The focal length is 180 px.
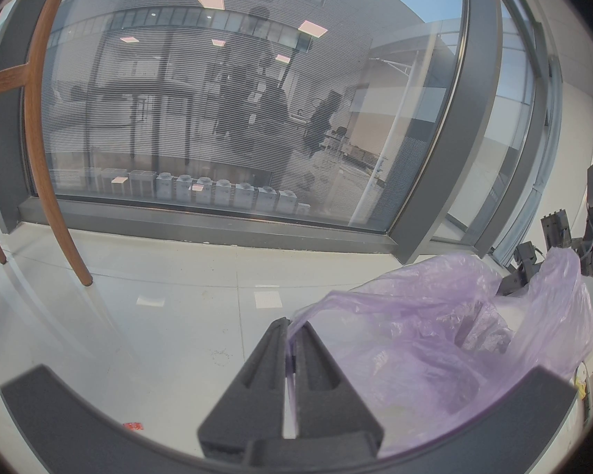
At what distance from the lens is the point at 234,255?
0.45 meters

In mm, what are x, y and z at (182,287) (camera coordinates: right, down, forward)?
(-230, 105, 318)

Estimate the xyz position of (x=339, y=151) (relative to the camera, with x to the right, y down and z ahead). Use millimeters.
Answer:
(131, -257, 501)

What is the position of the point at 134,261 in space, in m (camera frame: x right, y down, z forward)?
(-0.361, 0.061, 0.309)

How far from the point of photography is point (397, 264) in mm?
679

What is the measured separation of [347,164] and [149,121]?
1.858ft

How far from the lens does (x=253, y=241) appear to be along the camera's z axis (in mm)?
480

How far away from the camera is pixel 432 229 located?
1.956 ft

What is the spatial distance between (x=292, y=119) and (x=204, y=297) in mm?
473

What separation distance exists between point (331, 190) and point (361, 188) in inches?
4.67

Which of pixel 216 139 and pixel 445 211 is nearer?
pixel 216 139

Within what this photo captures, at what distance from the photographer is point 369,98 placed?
42.8cm

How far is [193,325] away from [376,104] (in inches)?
28.69

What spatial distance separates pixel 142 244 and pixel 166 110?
13.17 inches

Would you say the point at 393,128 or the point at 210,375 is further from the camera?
the point at 393,128

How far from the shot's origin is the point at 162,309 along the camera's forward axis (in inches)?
10.38

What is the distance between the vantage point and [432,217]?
56.8cm

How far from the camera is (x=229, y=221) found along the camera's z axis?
47.1cm

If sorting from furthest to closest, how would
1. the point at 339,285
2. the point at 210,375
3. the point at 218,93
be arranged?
the point at 339,285 → the point at 218,93 → the point at 210,375

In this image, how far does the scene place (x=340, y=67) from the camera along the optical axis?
0.36m

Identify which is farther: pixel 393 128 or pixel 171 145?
pixel 393 128

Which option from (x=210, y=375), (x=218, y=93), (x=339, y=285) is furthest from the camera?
(x=339, y=285)

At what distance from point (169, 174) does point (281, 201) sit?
326 millimetres
